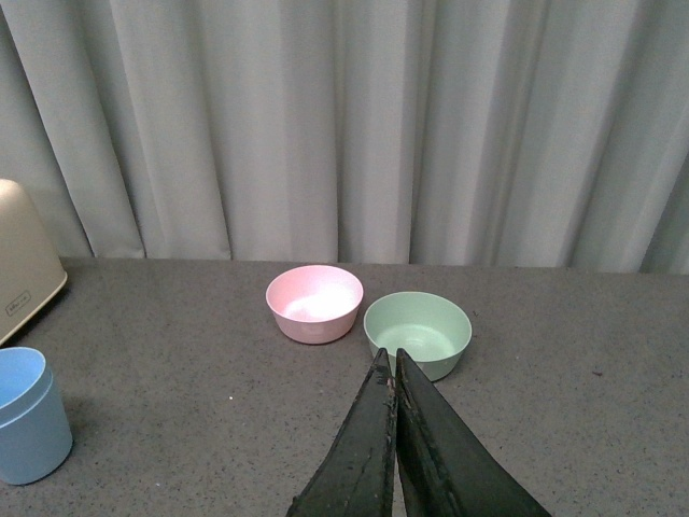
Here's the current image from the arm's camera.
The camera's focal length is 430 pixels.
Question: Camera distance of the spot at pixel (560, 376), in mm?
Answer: Looks like 467 millimeters.

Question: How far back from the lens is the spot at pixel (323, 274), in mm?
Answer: 581 millimeters from the camera.

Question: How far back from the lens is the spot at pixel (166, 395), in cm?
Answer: Approximately 44.5 centimeters.

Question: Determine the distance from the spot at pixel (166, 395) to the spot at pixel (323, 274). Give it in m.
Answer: Around 0.242 meters, point to point.

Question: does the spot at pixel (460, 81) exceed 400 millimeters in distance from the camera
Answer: Yes

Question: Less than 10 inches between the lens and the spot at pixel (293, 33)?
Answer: No

